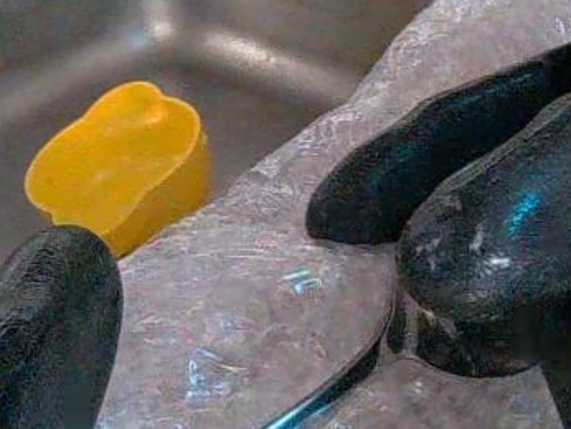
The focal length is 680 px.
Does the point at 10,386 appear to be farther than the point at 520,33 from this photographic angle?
No

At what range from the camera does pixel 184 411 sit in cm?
11.2

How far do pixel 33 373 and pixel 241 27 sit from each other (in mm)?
496

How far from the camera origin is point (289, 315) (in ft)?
0.419

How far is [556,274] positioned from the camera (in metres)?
0.083

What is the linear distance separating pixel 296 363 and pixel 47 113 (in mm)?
407

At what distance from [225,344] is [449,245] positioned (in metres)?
0.054

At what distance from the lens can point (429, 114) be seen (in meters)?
0.143

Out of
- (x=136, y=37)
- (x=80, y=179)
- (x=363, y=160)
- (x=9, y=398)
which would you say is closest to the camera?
(x=9, y=398)

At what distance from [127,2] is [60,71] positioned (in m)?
0.079

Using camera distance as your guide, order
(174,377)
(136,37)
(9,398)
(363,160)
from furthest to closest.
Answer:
1. (136,37)
2. (363,160)
3. (174,377)
4. (9,398)

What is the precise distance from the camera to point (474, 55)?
0.193m

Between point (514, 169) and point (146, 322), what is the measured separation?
0.071 m

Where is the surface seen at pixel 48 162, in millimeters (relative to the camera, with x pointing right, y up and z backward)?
(-134, 29, -379)

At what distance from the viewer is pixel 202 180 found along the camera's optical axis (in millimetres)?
391

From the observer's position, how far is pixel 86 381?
0.085 meters

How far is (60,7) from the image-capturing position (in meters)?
0.480

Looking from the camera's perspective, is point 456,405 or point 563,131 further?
point 456,405

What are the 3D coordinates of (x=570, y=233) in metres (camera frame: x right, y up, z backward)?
(0.035, -0.002, -0.082)

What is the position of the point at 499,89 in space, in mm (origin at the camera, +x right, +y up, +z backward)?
(47, 27, -147)

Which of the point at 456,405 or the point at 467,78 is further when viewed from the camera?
the point at 467,78

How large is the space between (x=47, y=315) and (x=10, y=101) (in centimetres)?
43.3

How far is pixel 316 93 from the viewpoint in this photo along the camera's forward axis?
0.510 m
